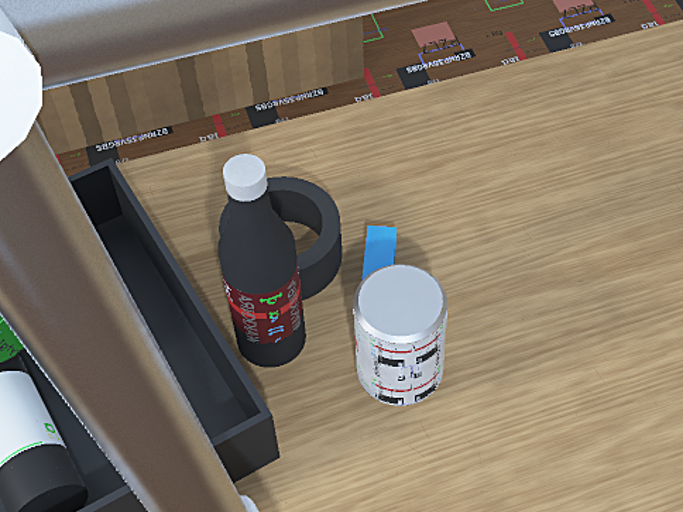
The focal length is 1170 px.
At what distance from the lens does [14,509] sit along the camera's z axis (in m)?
0.890

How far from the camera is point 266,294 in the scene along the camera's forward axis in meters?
0.919

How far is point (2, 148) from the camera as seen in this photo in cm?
34.8

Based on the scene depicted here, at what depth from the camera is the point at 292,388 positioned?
999 mm

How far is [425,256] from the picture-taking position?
1.073m

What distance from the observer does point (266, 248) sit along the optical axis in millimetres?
886

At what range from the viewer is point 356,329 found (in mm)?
930

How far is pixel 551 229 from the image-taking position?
42.71 inches
